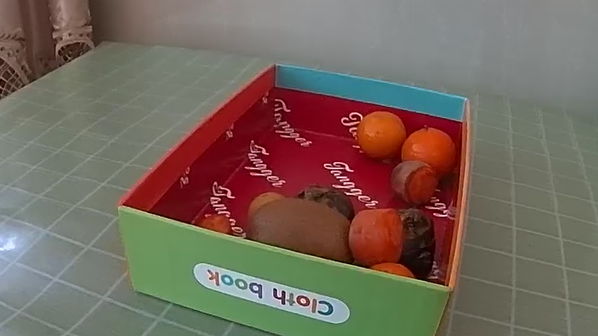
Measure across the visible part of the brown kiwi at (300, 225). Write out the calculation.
True size ≈ 5.4 cm
Edge pixels: (250, 213), (347, 237)
Apparent size = √((347 − 250)² + (237 − 213)²) = 100 px
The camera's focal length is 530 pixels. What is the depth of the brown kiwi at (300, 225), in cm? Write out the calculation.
Distance = focal length × true size / apparent size = 530 × 5.4 / 100 = 28.6 cm
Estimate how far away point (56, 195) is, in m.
0.382
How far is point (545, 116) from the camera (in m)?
0.509
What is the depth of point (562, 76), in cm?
52.9
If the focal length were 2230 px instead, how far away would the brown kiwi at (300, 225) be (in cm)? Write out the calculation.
Distance = focal length × true size / apparent size = 2230 × 5.4 / 100 = 120.4 cm
